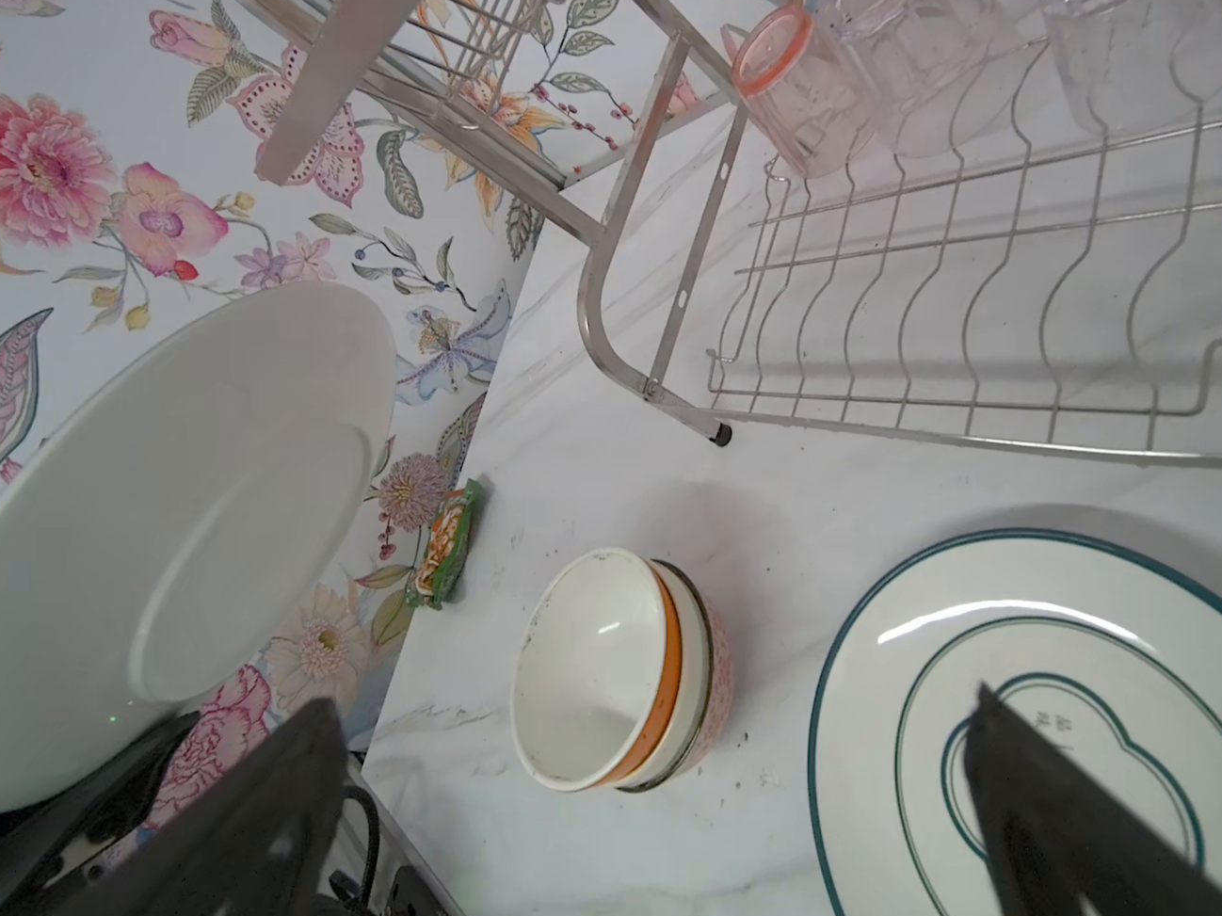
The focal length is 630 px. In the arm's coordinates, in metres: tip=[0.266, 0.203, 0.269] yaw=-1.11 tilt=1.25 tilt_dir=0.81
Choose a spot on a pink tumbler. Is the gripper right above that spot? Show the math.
Pink tumbler: pixel (804, 91)
Spot straight below the gripper: (1126, 810)
Gap right in the image: about -0.008 m
Gap up in the image: about 0.340 m
Image right, in the arm's axes = (cos(yaw), sin(yaw)) = (cos(-1.11), sin(-1.11)) = (0.445, -0.896)
Image up, in the arm's axes = (-sin(yaw), cos(yaw)) = (0.896, 0.445)
Move = gap right * image right + gap up * image up = -0.008 * (0.445, -0.896) + 0.340 * (0.896, 0.445) = (0.301, 0.158) m
Goal = tip + move = (0.266, 0.203) + (0.301, 0.158) = (0.567, 0.361) m
Distance to move = sqrt(0.301^2 + 0.158^2) = 0.340 m
Lined up (within 0.02 m)? 0.340 >= 0.02, so no
